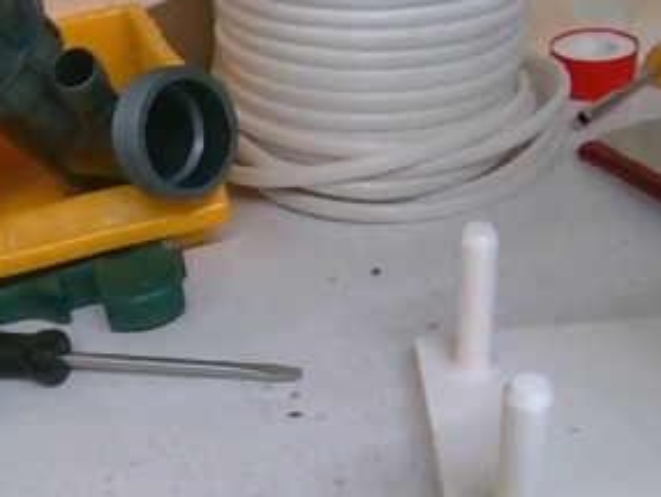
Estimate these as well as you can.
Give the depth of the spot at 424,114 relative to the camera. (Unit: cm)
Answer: 44.9 centimetres
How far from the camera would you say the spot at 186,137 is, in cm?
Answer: 41.0 centimetres
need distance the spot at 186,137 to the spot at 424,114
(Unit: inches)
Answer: 4.6 inches
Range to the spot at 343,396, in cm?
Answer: 36.2 centimetres
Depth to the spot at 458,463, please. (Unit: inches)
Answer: 12.2 inches
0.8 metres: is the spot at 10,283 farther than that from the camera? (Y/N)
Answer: N
